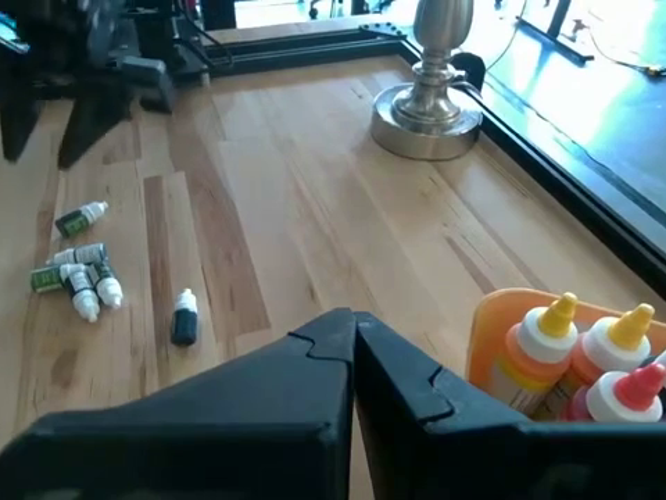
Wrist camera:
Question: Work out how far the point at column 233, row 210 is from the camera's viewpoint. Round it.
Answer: 45 cm

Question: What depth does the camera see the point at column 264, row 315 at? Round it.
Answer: 36 cm

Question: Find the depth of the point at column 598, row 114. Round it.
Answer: 232 cm

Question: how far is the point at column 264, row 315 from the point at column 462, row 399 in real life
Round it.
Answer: 31 cm

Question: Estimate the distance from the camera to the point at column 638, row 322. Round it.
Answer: 22 cm

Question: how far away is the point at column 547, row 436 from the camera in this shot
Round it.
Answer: 4 cm

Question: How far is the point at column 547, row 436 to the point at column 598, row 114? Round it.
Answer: 273 cm

